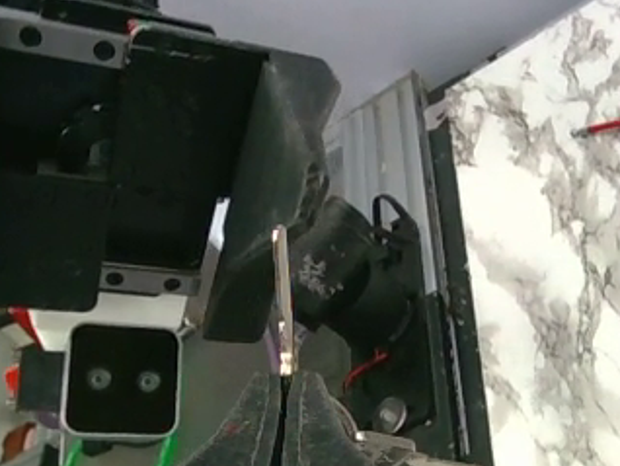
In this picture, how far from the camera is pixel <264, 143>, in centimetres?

20.3

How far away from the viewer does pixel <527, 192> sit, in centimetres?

59.9

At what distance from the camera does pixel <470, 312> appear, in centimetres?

57.4

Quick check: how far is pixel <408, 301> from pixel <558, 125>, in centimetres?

18.6

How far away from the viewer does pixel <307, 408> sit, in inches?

4.5

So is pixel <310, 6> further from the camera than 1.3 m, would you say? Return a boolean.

false

